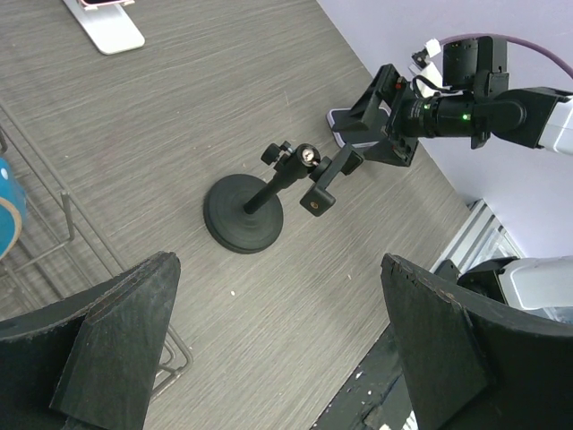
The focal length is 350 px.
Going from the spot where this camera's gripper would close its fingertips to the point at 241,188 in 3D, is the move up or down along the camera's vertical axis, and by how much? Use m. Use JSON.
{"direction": "up", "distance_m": 0.057}

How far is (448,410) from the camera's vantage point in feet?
0.296

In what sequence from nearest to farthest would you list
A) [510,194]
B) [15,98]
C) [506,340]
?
[506,340] → [15,98] → [510,194]

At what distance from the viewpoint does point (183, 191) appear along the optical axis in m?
0.456

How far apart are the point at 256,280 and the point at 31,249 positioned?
0.251m

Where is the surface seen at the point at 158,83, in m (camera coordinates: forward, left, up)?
(0.489, 0.181, 0.186)

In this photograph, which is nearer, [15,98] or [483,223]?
[15,98]

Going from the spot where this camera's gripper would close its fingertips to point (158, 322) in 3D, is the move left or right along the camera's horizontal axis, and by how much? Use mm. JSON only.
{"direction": "left", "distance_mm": 43}

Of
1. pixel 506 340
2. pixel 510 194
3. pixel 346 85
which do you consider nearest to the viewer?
pixel 506 340

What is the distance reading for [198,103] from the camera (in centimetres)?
50.9

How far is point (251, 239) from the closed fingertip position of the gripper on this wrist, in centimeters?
31.5

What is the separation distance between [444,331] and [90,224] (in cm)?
30.1

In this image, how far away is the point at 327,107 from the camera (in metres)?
0.634

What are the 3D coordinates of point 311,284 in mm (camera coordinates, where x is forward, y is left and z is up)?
(498, -34, -95)

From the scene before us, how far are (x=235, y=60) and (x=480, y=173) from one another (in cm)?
54.5

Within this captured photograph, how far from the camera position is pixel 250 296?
45.1cm

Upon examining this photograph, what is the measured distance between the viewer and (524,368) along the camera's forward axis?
2.42 inches

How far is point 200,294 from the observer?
0.423 m

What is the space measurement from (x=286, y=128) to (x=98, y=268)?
0.342m

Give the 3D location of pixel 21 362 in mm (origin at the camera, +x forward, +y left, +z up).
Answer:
(60, 46, -25)

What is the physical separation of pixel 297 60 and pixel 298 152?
0.378 meters

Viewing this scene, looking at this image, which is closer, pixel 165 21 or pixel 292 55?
pixel 165 21

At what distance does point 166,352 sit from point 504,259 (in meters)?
0.467

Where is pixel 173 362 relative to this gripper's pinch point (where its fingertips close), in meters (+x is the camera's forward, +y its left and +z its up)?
(0.236, 0.122, -0.142)

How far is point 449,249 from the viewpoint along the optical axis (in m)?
0.660

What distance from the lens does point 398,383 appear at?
505mm

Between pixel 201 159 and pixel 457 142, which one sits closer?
pixel 201 159
